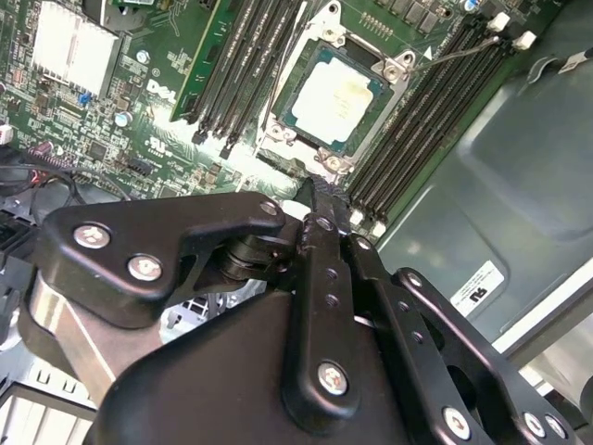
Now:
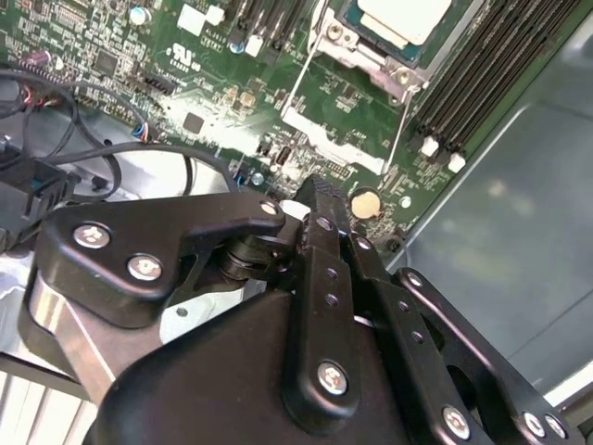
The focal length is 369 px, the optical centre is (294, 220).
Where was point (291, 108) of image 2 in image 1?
[246, 184]
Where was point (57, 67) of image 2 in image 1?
[58, 153]
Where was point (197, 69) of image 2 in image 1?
[170, 155]
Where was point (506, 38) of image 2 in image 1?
[413, 135]
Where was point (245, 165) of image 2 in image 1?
hidden
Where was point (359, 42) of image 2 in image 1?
[296, 138]
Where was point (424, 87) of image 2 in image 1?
[351, 171]
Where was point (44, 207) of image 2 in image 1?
hidden
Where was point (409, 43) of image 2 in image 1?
[335, 140]
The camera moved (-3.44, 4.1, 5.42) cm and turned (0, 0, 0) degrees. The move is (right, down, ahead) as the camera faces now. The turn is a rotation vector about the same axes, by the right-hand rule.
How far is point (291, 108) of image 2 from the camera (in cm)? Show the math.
In image 1: (246, 184)
Lens distortion: small
Corrected for the turn = (246, 184) rotated by (0, 0, 0) degrees = (246, 184)
Disparity in y = 184 - 108 = 76 px
Pixels from centre = 184 - 220 = -36 px
Depth = (focal length * move down - pixels from centre * move ahead) / disparity = (369 * 4.1 - (-36) * 5.42) / 76 = (1512.9 - (-195.12)) / 76 = 1708.02 / 76 = 22.5 cm
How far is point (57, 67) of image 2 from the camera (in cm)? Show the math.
In image 1: (58, 153)
Lens distortion: small
Corrected for the turn = (58, 153) rotated by (0, 0, 0) degrees = (58, 153)
Disparity in y = 153 - 67 = 86 px
Pixels from centre = 153 - 220 = -67 px
Depth = (focal length * move down - pixels from centre * move ahead) / disparity = (369 * 4.1 - (-67) * 5.42) / 86 = (1512.9 - (-363.14)) / 86 = 1876.04 / 86 = 21.8 cm
